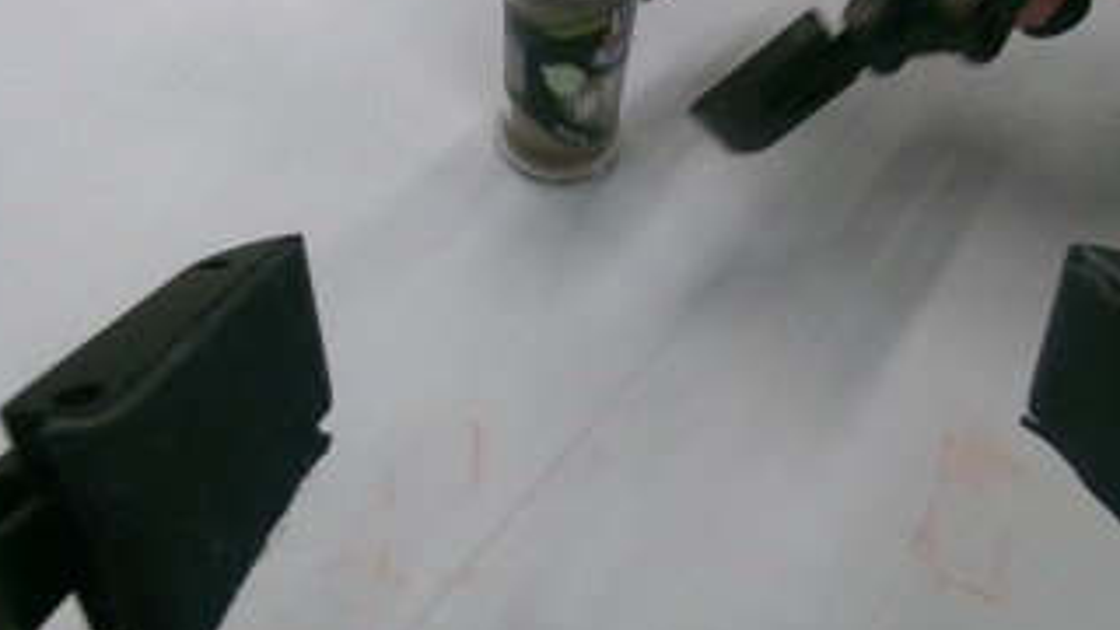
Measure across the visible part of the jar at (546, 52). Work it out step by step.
Real span ≈ 3.6 cm
Edges: (502, 52), (628, 52)
Span in pixels = 628 − 502 = 126 px
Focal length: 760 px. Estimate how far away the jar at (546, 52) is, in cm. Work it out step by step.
Depth = focal length × real span ÷ span in pixels = 760 × 3.6 ÷ 126 = 21.7 cm
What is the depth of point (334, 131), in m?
0.254
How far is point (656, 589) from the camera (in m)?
0.196
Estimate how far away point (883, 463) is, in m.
0.223
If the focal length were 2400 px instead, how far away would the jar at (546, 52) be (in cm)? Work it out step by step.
Depth = focal length × real span ÷ span in pixels = 2400 × 3.6 ÷ 126 = 68.6 cm
